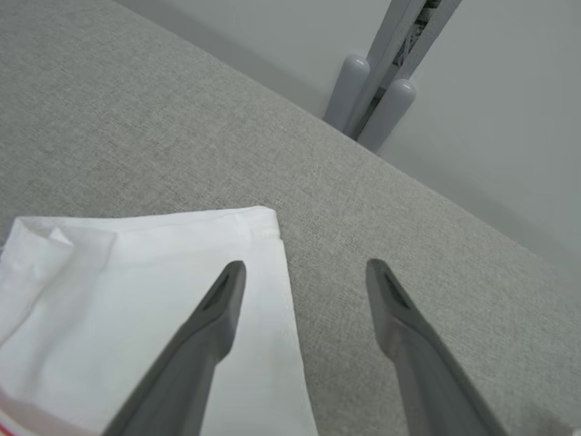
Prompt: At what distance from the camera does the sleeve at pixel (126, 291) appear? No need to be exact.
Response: roughly 6 in

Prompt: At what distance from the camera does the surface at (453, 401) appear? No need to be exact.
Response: roughly 2 in

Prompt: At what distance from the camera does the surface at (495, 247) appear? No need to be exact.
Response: roughly 8 in

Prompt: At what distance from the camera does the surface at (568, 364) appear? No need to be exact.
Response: roughly 6 in

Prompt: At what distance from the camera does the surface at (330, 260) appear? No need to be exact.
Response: roughly 7 in

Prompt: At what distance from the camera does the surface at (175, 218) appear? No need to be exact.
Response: roughly 6 in

